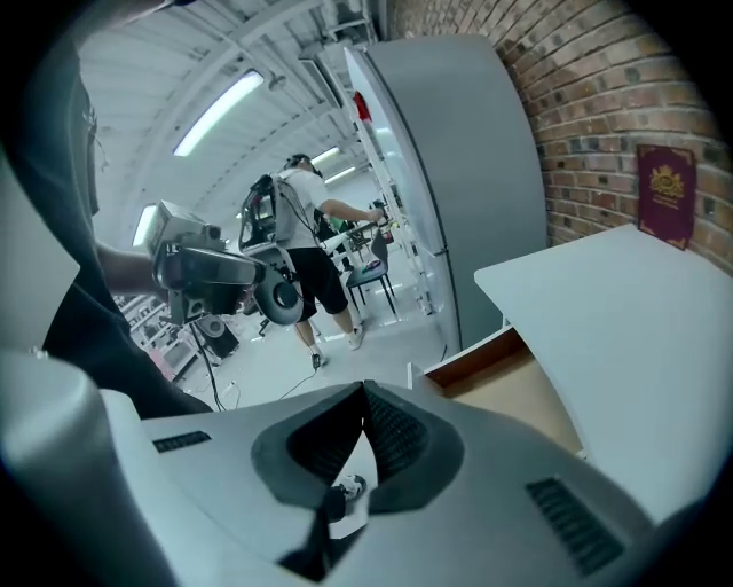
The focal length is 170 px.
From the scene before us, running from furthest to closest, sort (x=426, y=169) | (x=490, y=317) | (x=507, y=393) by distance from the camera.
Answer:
(x=490, y=317) → (x=426, y=169) → (x=507, y=393)

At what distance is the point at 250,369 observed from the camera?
1.726 metres

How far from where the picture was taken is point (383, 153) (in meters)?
0.792

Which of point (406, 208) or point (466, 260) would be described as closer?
point (466, 260)

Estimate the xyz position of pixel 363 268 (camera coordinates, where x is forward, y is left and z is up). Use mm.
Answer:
(1617, 12, 257)

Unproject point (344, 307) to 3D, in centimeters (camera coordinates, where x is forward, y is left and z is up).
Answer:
(123.9, 15.0, -8.4)

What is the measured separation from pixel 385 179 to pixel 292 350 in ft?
5.828

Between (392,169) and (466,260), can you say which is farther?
(392,169)

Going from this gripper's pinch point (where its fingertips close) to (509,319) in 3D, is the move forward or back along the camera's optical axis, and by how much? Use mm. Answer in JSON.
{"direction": "forward", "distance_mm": 102}

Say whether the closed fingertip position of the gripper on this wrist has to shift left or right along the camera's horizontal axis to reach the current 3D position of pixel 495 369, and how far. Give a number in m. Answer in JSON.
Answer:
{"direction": "right", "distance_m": 0.347}

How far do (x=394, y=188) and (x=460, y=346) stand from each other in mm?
1015

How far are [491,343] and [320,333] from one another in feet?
5.384

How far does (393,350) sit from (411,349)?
0.139m

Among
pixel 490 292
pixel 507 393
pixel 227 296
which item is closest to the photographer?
pixel 227 296

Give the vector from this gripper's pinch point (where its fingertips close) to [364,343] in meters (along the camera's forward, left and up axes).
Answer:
(1.318, -0.006, -0.342)

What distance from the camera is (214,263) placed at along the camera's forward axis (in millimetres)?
161

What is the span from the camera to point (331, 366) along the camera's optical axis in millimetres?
1347

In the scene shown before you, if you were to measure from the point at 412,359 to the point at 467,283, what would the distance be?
64.1 cm

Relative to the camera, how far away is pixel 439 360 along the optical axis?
99.4 centimetres

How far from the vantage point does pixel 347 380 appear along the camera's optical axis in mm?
1169

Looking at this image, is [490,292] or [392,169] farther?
[392,169]

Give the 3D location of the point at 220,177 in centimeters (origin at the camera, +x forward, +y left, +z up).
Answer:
(233.3, 274.1, 226.3)

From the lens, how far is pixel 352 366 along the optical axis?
1264 mm

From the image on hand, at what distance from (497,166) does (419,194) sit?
0.313 m

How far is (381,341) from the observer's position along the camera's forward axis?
1362 mm

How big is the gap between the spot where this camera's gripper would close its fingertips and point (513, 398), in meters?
0.431

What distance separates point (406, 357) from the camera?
113.1 cm
